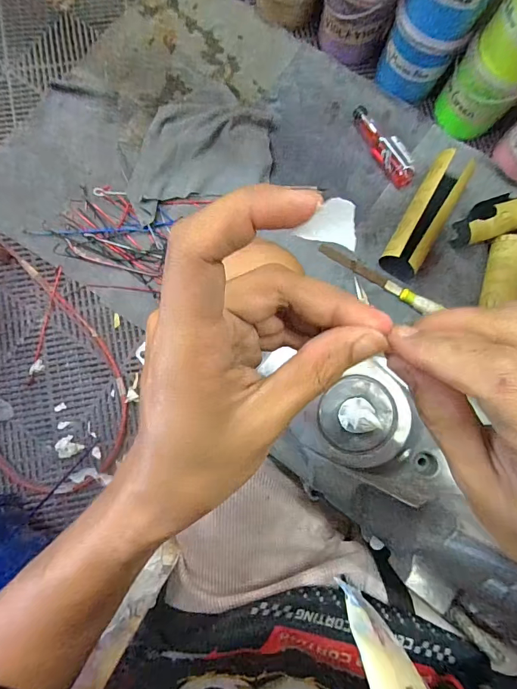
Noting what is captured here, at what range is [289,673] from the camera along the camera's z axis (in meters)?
0.275

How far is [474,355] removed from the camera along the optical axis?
0.445 feet

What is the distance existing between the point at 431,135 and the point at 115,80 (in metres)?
0.723

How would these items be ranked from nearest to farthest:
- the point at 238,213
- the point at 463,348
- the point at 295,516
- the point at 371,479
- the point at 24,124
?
1. the point at 238,213
2. the point at 463,348
3. the point at 371,479
4. the point at 295,516
5. the point at 24,124

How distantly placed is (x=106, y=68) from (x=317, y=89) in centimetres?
47.4

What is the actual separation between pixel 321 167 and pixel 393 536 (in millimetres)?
788

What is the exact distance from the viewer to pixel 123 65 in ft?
2.903

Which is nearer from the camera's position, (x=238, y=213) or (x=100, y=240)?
(x=238, y=213)

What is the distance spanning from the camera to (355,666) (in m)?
0.309

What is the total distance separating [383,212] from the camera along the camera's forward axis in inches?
35.08

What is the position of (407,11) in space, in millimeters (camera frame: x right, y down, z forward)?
(288, -647, 779)

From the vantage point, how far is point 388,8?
2.705 feet

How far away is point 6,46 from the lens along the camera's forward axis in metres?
0.880

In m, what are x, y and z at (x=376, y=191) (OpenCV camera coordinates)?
(0.265, -0.343, 0.898)

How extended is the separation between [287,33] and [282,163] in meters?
0.341

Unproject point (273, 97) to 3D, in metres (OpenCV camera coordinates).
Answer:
(0.035, -0.565, 0.916)

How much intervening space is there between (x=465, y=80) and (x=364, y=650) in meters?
1.040

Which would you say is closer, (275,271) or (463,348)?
(463,348)

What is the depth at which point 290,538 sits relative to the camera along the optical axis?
0.368 meters

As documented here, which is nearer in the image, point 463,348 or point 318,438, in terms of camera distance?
point 463,348

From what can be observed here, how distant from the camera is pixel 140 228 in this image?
2.746 ft

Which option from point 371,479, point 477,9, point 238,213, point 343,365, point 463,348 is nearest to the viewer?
point 238,213
